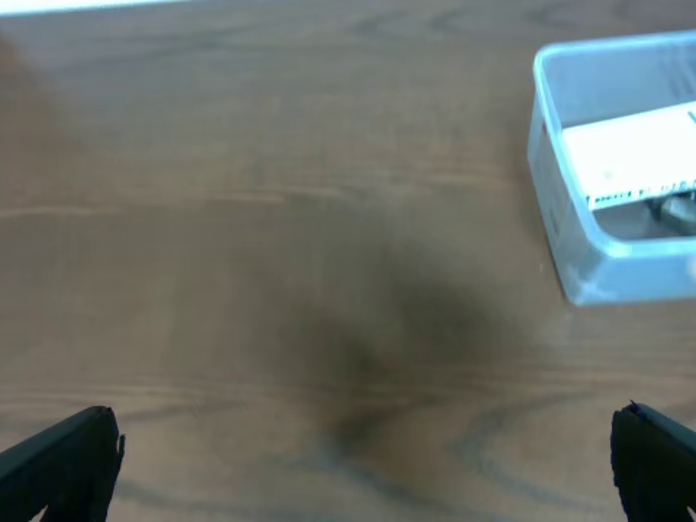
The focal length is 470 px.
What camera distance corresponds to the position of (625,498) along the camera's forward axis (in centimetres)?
8.4

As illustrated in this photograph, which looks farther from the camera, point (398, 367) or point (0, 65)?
point (0, 65)

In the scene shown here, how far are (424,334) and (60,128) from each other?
44.9cm

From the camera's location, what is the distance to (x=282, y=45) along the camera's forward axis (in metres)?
0.550

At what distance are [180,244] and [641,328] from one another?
14.80 inches

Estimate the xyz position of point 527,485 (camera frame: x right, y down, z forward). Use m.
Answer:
(0.113, 0.141, 0.287)

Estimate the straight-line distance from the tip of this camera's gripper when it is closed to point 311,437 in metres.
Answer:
0.244

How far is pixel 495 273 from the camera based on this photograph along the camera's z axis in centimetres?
36.6

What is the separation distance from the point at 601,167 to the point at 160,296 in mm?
367

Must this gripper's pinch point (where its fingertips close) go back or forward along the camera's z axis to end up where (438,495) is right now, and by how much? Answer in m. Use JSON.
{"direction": "forward", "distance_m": 0.197}

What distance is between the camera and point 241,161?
0.463 metres

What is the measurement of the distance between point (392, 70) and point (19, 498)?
1.661ft

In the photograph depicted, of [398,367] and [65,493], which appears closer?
[65,493]

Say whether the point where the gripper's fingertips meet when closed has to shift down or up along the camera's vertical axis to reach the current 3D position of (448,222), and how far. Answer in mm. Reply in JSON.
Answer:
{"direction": "up", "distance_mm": 66}

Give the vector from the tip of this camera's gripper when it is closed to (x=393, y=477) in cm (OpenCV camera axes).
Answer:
(2.4, 10.6, 20.6)

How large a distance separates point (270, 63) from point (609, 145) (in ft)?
1.204

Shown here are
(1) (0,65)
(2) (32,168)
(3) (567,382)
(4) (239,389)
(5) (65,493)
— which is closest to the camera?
(5) (65,493)

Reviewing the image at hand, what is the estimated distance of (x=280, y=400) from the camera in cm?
33.7

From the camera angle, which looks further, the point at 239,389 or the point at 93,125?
the point at 93,125

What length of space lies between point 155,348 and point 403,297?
0.195 metres

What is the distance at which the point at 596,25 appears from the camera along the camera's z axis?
505 mm

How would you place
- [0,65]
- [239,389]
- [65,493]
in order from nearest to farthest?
1. [65,493]
2. [239,389]
3. [0,65]

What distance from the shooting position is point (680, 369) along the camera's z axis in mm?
308

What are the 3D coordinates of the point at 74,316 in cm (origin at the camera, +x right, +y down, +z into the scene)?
(-22.1, 4.5, 39.6)

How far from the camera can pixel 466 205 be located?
402 mm

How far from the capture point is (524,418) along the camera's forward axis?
0.307 metres

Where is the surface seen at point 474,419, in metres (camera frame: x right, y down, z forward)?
(0.086, 0.107, 0.312)
